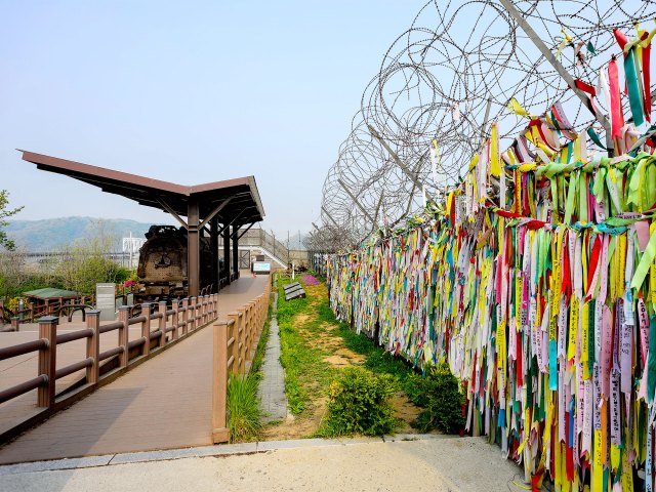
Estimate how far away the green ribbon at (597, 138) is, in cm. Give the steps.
Endpoints: (590, 126), (605, 149)
True size ≈ 16.7 cm
Size in pixels = sqrt((605 - 590)^2 + (149 - 126)^2) = 27 px
Focal length ≈ 430 px
Distance = focal length * true size / size in pixels = 430 * 16.7 / 27 = 266.0 cm
